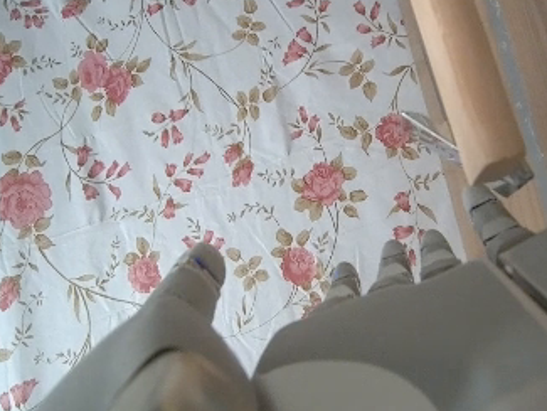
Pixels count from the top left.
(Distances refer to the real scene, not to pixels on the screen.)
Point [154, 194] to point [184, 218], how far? 2.3 inches
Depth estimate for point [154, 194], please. 22.7 inches
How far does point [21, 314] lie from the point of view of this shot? 23.4 inches
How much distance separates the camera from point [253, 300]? 20.8 inches
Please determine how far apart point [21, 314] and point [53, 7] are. 17.2 inches
